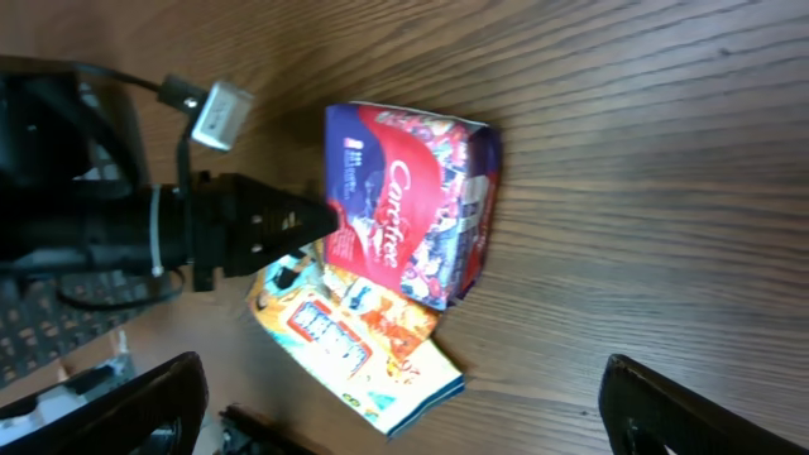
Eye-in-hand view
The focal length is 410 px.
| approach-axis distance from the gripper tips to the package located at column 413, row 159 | 7.0 in |
